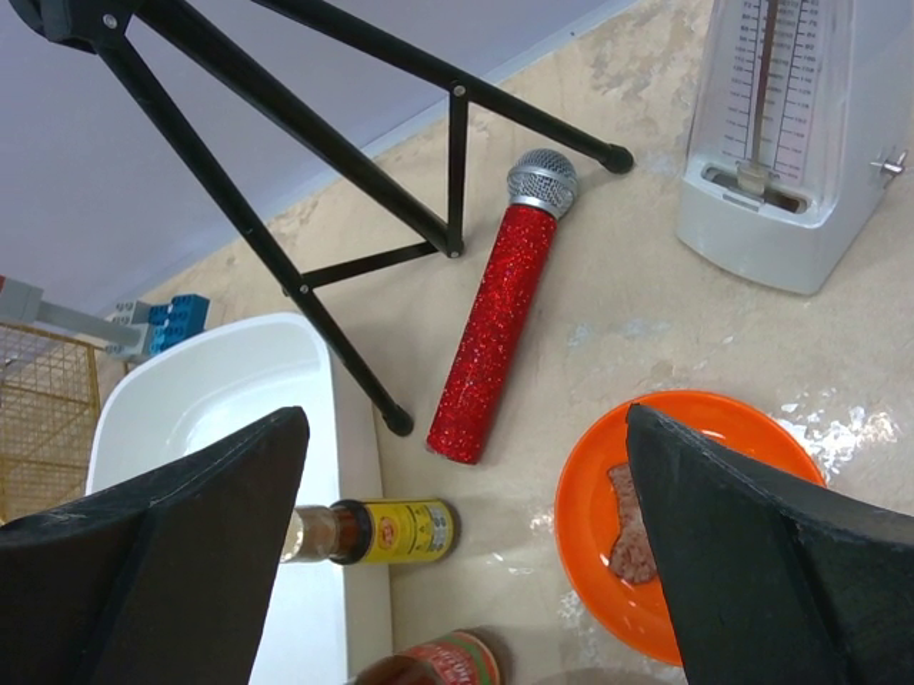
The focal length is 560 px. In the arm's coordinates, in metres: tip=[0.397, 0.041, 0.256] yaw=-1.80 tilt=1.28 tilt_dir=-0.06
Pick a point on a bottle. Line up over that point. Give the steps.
Bottle: pixel (373, 531)
Spot straight below the gripper: (653, 499)
Offset right in the picture ≈ -0.133 m
Offset up in the picture ≈ -0.020 m
Picture right, in the arm's axes = (cos(yaw), sin(yaw)) = (cos(-1.80), sin(-1.80)) = (-0.227, -0.974)
Picture up, in the arm's axes = (-sin(yaw), cos(yaw)) = (0.974, -0.227)
Move = offset right * picture right + offset up * picture up = -0.133 * (-0.227, -0.974) + (-0.020) * (0.974, -0.227) = (0.011, 0.134) m
New position = tip + move = (0.397, 0.041) + (0.011, 0.134) = (0.408, 0.175) m
Length of the move = sqrt(0.011^2 + 0.134^2) = 0.134 m
Lined up to begin with (within 0.02 m)? 0.134 >= 0.02, so no
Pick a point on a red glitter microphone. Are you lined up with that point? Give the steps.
Red glitter microphone: pixel (540, 179)
Spot straight below the gripper: (653, 499)
Offset right in the picture ≈ -0.039 m
Offset up in the picture ≈ 0.211 m
Picture right, in the arm's axes = (cos(yaw), sin(yaw)) = (cos(-1.80), sin(-1.80)) = (-0.227, -0.974)
Picture up, in the arm's axes = (-sin(yaw), cos(yaw)) = (0.974, -0.227)
Move = offset right * picture right + offset up * picture up = -0.039 * (-0.227, -0.974) + 0.211 * (0.974, -0.227) = (0.214, -0.010) m
New position = tip + move = (0.397, 0.041) + (0.214, -0.010) = (0.611, 0.031) m
Length of the move = sqrt(0.214^2 + (-0.010)^2) = 0.214 m
Lined up (within 0.02 m)? 0.214 >= 0.02, so no
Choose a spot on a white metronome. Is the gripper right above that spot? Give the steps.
White metronome: pixel (801, 122)
Spot straight below the gripper: (653, 499)
Offset right in the picture ≈ 0.107 m
Offset up in the picture ≈ 0.145 m
Picture right, in the arm's axes = (cos(yaw), sin(yaw)) = (cos(-1.80), sin(-1.80)) = (-0.227, -0.974)
Picture up, in the arm's axes = (-sin(yaw), cos(yaw)) = (0.974, -0.227)
Move = offset right * picture right + offset up * picture up = 0.107 * (-0.227, -0.974) + 0.145 * (0.974, -0.227) = (0.117, -0.137) m
New position = tip + move = (0.397, 0.041) + (0.117, -0.137) = (0.514, -0.096) m
Length of the move = sqrt(0.117^2 + (-0.137)^2) = 0.180 m
Lined up (within 0.02 m)? 0.180 >= 0.02, so no
